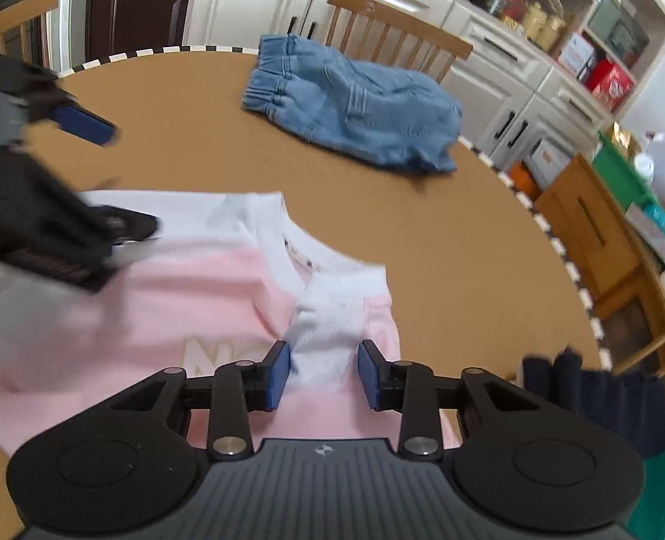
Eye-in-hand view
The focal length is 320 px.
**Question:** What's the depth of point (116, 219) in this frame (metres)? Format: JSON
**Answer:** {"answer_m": 0.128}

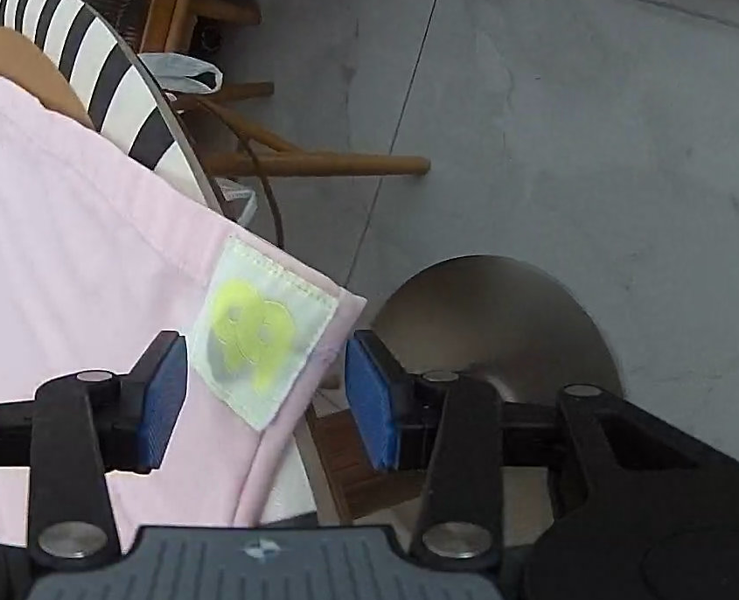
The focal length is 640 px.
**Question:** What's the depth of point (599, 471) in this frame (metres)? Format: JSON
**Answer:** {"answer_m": 0.073}

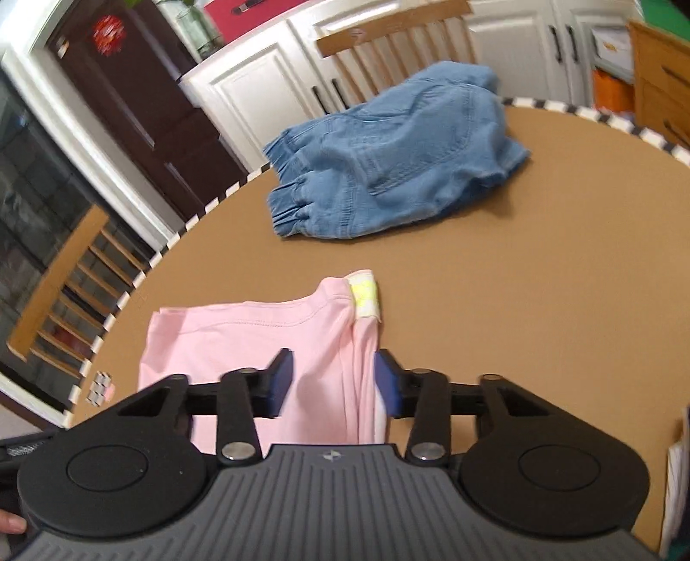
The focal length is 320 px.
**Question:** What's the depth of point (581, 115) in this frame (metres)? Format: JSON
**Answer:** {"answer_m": 0.259}

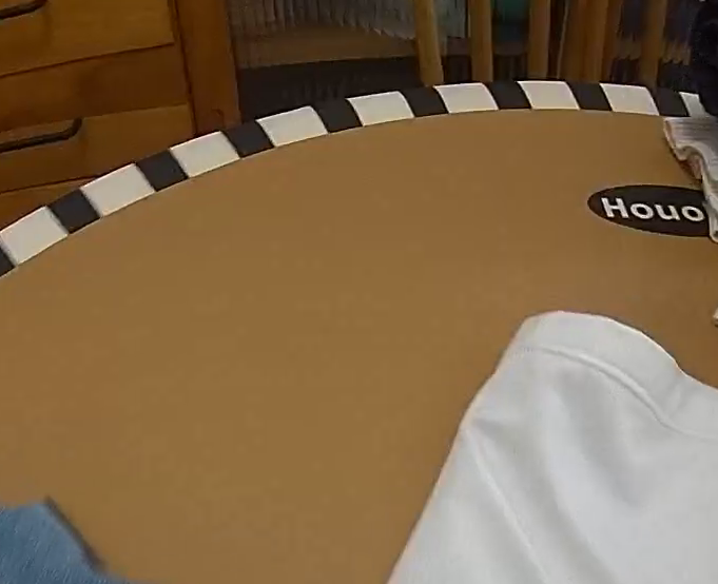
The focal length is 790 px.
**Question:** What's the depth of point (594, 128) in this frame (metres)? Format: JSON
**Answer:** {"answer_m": 0.387}

